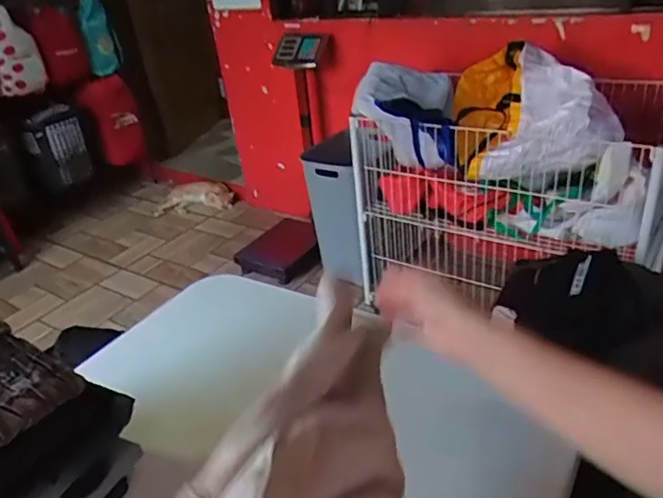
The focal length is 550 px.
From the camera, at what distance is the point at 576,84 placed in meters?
1.65

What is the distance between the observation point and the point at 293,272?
2.41 metres

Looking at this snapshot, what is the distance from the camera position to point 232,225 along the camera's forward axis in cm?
292.9

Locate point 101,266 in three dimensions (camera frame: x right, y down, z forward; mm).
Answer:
(-1147, 88, 2747)

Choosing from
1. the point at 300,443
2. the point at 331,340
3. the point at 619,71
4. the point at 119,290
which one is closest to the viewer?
the point at 300,443

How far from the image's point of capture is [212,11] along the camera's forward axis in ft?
8.29

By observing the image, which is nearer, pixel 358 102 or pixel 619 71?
pixel 358 102

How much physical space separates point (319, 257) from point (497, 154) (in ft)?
3.32

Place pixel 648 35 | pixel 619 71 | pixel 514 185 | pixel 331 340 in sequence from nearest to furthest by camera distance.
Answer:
pixel 331 340, pixel 514 185, pixel 648 35, pixel 619 71

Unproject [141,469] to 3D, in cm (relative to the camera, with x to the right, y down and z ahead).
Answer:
(-25.1, 29.1, 73.0)

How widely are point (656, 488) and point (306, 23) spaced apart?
2109mm

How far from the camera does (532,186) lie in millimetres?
1698

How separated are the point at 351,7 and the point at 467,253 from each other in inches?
51.69

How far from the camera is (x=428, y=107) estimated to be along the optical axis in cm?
171.6

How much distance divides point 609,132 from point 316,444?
1.51 m

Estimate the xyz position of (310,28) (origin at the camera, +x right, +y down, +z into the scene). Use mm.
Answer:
(-84, -880, 2196)

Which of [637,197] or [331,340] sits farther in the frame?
[637,197]

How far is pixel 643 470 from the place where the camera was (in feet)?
1.26

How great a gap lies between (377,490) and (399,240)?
1595 mm

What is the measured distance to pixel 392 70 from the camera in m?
1.72

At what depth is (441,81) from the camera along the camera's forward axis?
1.76 metres

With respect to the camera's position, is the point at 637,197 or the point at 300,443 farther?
the point at 637,197

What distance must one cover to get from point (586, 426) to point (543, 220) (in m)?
1.34
